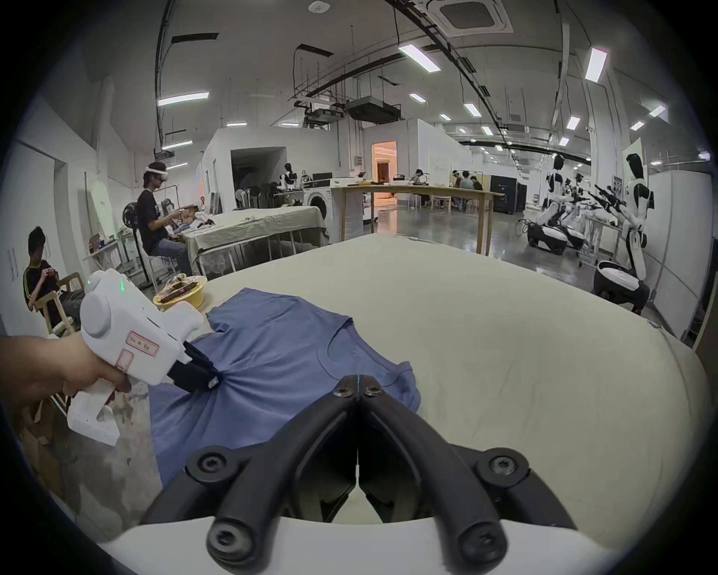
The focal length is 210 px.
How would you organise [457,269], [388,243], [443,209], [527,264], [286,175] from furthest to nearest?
[443,209] > [286,175] > [527,264] > [388,243] > [457,269]

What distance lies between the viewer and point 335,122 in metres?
6.376

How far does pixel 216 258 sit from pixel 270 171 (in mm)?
6744

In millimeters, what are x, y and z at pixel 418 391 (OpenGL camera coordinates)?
(87, -154, -282)

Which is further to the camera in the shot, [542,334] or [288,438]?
[542,334]

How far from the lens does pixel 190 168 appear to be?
534.9 cm

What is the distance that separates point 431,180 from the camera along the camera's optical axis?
5.672 ft

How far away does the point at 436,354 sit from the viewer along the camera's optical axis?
13.97 inches

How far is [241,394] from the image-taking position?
267 mm

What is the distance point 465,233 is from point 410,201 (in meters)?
3.345

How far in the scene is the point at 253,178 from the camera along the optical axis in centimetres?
655.0

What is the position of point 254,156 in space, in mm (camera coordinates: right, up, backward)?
(-3574, 4457, -5775)

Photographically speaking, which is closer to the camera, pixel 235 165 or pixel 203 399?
pixel 203 399

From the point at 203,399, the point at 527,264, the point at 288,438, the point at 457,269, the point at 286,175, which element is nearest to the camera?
the point at 288,438

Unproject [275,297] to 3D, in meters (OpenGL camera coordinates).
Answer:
(-0.231, -0.026, -0.557)

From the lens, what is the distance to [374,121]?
18.994 feet

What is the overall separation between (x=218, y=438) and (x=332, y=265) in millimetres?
656

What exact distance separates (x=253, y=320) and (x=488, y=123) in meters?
8.991

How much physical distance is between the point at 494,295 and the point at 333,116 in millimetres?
8056

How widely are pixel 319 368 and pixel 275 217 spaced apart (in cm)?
156.3

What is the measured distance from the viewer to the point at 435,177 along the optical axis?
1.689m

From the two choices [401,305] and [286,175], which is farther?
[286,175]

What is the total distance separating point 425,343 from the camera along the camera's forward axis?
0.384 metres
